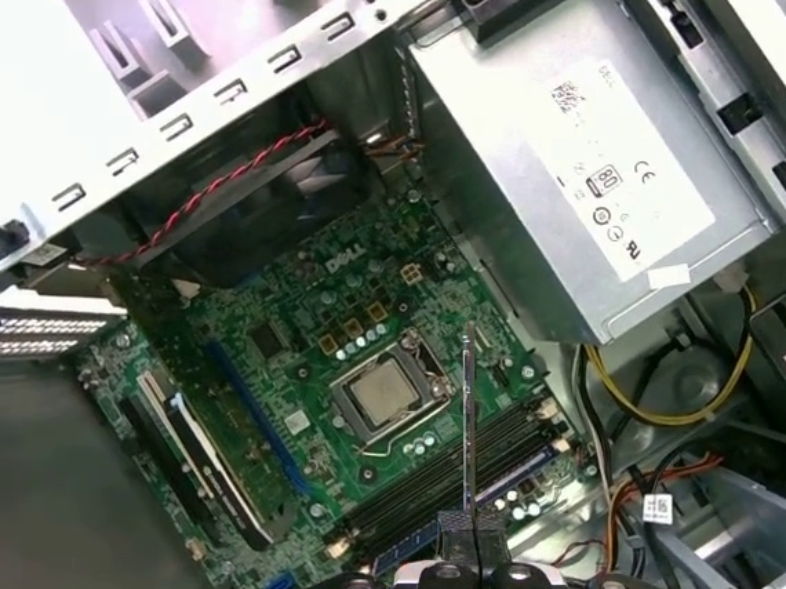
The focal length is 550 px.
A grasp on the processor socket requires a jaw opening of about 66 mm.
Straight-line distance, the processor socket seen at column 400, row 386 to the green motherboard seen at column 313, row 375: 55 mm.
